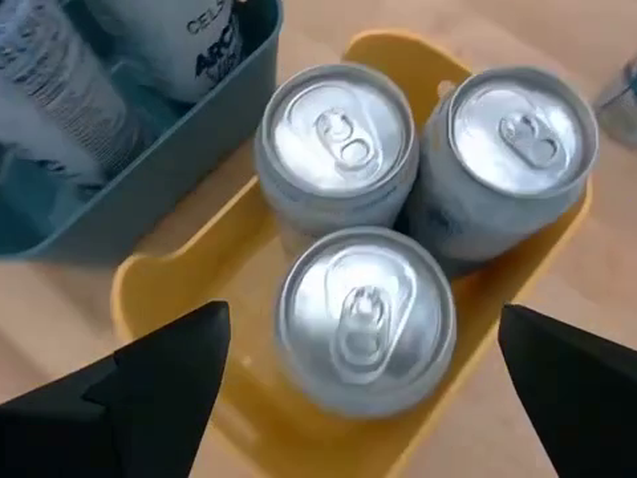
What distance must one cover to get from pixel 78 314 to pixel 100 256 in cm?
4.7

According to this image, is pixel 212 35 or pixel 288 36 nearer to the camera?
pixel 212 35

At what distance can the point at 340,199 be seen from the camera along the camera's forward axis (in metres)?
0.151

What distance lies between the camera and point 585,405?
7.5 centimetres

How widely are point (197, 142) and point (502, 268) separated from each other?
175mm

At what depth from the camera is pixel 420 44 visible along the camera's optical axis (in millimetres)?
221

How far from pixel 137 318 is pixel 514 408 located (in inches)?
8.16

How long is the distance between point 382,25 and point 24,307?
0.310 metres

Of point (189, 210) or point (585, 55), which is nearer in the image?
point (189, 210)

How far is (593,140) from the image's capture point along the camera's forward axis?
151 millimetres

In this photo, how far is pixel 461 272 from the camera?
0.227 meters

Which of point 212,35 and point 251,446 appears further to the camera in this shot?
point 212,35

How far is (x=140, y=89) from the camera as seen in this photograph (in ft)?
1.000

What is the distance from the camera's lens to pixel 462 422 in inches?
9.43

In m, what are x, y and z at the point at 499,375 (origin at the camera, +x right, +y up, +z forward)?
(0.105, -0.079, 0.247)

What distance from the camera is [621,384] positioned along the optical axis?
6.7cm

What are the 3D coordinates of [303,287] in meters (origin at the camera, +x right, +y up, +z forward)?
(-0.005, -0.016, 0.141)

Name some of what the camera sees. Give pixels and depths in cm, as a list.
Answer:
- cans [362,319]: 13.6 cm
